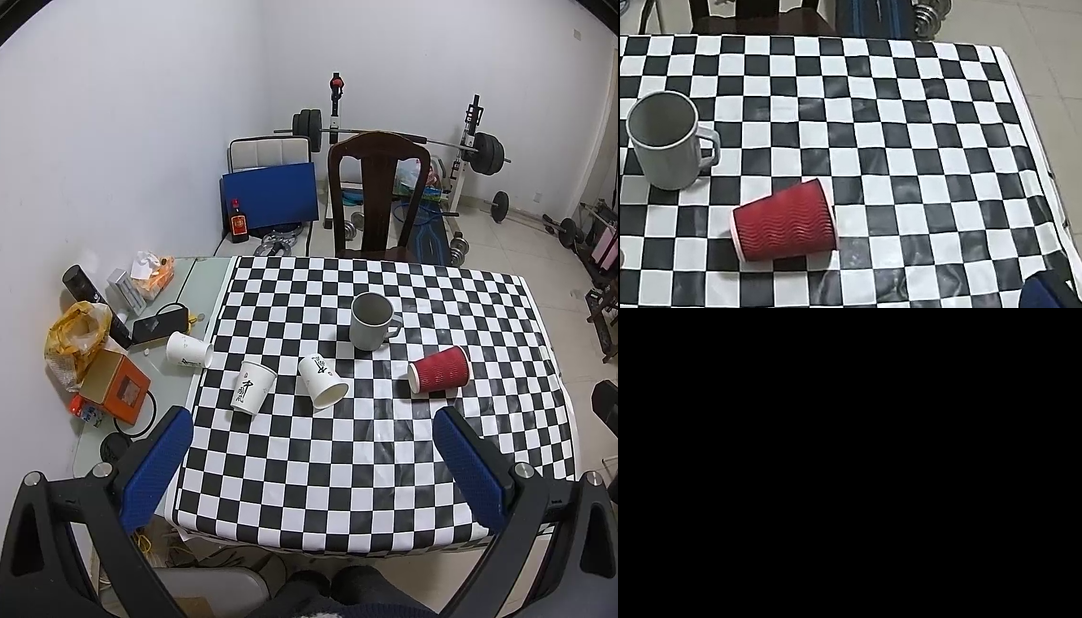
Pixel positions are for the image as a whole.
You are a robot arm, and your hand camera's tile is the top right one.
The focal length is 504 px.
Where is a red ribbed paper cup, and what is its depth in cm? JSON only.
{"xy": [784, 219], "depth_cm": 52.7}
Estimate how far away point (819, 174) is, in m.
0.65
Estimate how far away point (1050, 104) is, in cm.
177.5
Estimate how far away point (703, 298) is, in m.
0.53
